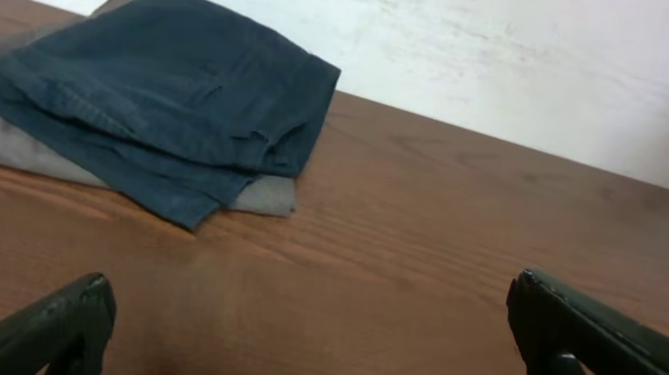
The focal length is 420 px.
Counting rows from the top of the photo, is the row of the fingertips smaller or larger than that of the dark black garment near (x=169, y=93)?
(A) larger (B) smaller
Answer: A
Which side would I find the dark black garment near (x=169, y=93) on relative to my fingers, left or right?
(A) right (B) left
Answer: B
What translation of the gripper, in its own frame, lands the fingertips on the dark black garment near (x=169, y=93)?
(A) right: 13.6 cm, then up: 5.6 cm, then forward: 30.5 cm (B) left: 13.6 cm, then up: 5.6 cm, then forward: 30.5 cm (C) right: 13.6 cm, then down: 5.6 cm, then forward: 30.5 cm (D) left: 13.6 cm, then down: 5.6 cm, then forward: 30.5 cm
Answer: D
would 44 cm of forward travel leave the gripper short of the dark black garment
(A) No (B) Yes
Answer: A
